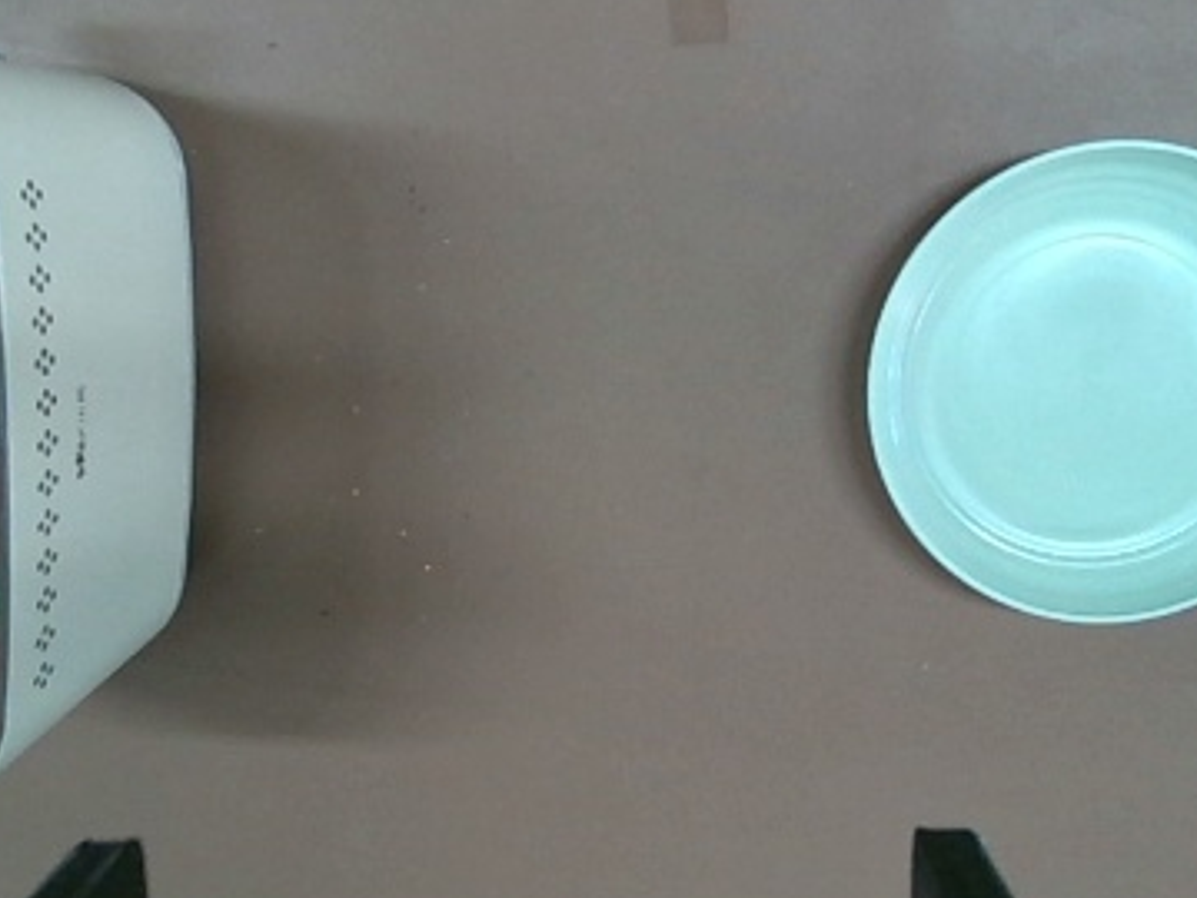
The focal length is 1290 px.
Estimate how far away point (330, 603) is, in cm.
57.0
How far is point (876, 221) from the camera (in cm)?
53.7
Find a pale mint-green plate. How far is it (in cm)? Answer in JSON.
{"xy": [1115, 377], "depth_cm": 53.5}
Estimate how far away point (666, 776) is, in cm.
57.7
